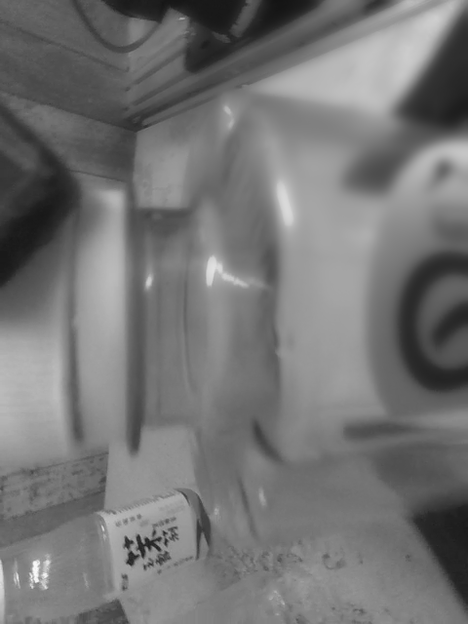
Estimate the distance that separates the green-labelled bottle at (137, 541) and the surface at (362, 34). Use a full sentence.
Between the green-labelled bottle at (137, 541) and the surface at (362, 34), the distance is 40 centimeters.

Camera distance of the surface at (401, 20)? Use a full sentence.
In this image, the depth of the surface at (401, 20) is roughly 23 centimeters.

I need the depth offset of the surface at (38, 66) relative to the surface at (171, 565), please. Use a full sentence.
With the surface at (171, 565) set to zero depth, the surface at (38, 66) sits at 21 centimeters.

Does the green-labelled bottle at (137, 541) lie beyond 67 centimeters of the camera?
No

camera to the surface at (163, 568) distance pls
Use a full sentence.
The camera is separated from the surface at (163, 568) by 30 centimeters.

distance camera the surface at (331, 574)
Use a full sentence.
The depth at the surface at (331, 574) is 26 centimeters.

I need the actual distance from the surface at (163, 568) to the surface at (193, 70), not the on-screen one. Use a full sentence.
The real-world distance between the surface at (163, 568) and the surface at (193, 70) is approximately 49 centimeters.

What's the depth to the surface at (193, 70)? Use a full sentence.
The surface at (193, 70) has a depth from the camera of 42 centimeters.

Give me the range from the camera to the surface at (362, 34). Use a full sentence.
The depth at the surface at (362, 34) is 25 centimeters.

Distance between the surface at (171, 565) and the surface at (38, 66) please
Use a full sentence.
The segment joining the surface at (171, 565) and the surface at (38, 66) has a length of 62 centimeters.

